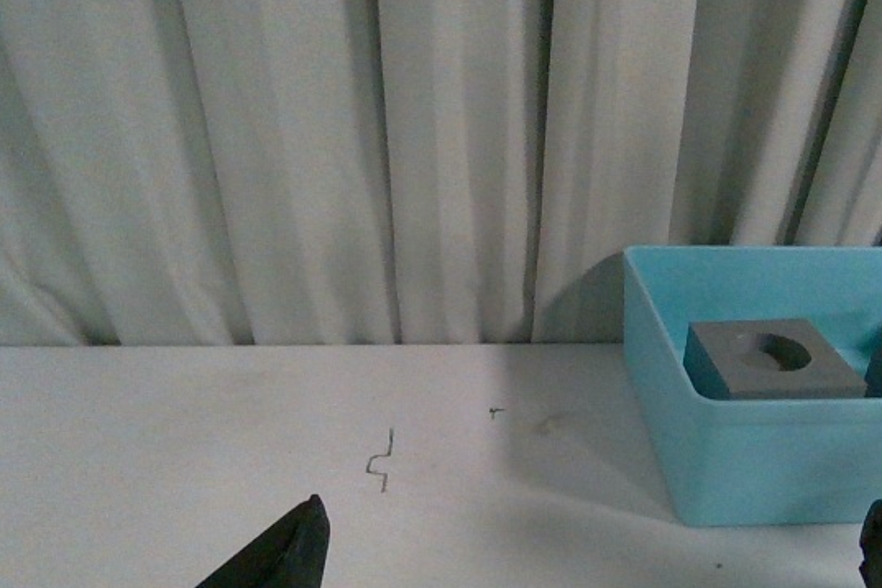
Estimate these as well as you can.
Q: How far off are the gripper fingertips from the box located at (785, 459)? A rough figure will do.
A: Approximately 13 inches.
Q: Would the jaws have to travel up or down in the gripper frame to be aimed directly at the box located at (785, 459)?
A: Down.
